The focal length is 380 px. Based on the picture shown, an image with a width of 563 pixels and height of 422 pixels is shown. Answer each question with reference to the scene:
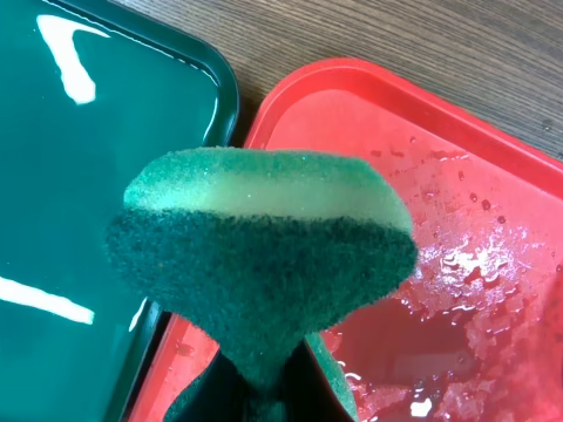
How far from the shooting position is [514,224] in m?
0.247

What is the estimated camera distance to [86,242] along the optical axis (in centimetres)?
20.6

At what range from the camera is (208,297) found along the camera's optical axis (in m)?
0.069

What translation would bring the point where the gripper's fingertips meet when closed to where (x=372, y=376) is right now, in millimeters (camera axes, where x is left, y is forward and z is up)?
(-67, 167, -80)

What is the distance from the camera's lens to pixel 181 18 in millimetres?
189

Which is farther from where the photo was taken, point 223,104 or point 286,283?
point 223,104

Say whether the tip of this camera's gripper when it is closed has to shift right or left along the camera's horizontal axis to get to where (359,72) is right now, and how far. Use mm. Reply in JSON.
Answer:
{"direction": "right", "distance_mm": 44}

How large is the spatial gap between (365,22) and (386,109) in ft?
0.154

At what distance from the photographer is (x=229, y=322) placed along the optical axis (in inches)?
2.76

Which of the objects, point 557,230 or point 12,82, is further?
point 557,230

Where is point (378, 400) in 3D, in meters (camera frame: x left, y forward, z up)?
(-0.068, 0.269, -0.133)

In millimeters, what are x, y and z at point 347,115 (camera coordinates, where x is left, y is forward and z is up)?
(-36, 212, 53)

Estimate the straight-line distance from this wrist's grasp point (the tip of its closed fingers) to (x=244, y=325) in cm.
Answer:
2.8

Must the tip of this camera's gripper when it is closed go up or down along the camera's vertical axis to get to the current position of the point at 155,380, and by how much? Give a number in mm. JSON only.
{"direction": "down", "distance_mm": 71}

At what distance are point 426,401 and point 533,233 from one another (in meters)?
0.138

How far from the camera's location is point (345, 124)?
0.213m

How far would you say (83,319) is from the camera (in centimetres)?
21.8

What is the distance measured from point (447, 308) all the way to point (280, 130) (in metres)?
0.163

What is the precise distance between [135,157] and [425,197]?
0.168 m

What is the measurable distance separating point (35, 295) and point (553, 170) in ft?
1.009

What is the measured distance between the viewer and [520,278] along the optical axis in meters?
0.259

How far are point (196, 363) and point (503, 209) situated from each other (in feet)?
0.712

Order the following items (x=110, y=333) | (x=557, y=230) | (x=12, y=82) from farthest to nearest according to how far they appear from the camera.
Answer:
(x=557, y=230)
(x=110, y=333)
(x=12, y=82)

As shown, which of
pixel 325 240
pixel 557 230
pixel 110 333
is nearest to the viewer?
pixel 325 240

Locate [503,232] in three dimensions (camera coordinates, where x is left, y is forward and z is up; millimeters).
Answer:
(-142, 247, -14)

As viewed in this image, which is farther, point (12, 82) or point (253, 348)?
point (12, 82)

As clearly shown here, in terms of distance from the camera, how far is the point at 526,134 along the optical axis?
235 mm
